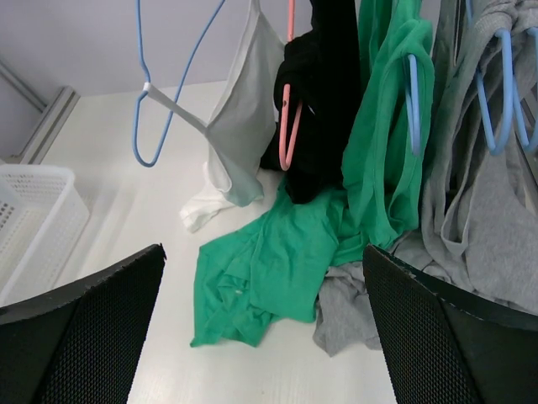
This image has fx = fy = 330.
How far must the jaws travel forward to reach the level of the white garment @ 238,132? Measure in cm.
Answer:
26.5cm.
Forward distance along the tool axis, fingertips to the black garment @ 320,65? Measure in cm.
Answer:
About 29.1cm, forward only.
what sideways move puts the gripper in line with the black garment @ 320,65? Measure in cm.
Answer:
About 6.5cm right.
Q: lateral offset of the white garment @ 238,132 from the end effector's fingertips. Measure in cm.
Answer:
Best guess: 3.5cm left.
